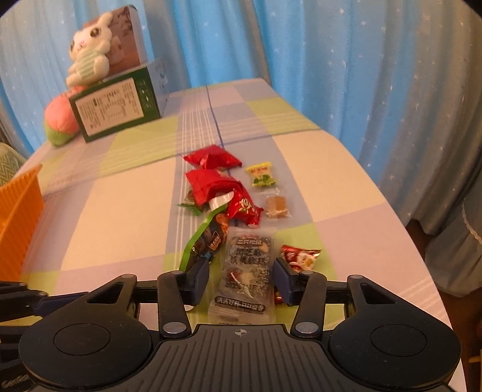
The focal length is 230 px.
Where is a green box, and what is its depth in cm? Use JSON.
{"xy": [131, 98], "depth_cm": 39.9}
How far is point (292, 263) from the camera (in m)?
0.17
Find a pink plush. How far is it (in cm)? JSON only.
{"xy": [59, 116], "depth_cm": 40.3}
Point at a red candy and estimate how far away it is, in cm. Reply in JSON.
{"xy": [211, 157], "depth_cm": 26.4}
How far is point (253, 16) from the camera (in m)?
0.46
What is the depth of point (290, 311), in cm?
15.7
